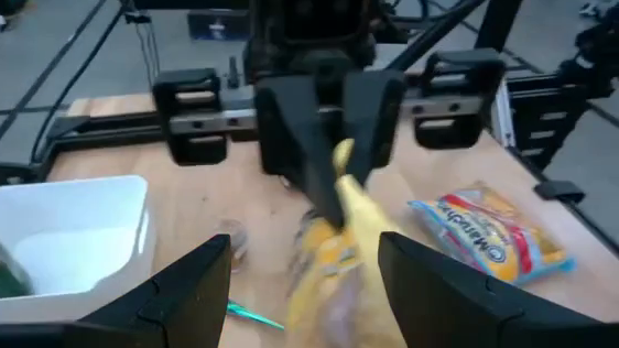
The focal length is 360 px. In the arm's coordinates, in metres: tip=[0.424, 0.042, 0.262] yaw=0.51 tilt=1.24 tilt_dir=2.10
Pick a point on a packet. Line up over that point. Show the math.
Packet: at (327, 278)
Spot straight below the gripper: (301, 321)
Gap right in the picture ≈ 0.010 m
Gap up in the picture ≈ 0.009 m
Picture right, in the arm's axes = (cos(yaw), sin(yaw)) = (cos(0.51), sin(0.51)) = (0.873, 0.488)
Picture up, in the arm's axes = (-sin(yaw), cos(yaw)) = (-0.488, 0.873)
Move = gap right * picture right + gap up * picture up = 0.010 * (0.873, 0.488) + 0.009 * (-0.488, 0.873) = (0.004, 0.013) m
Target = tip + move = (0.424, 0.042) + (0.004, 0.013) = (0.428, 0.055) m
Distance to move = sqrt(0.004^2 + 0.013^2) = 0.014 m
Lined up before moving (within 0.02 m)? 0.014 < 0.02, so yes
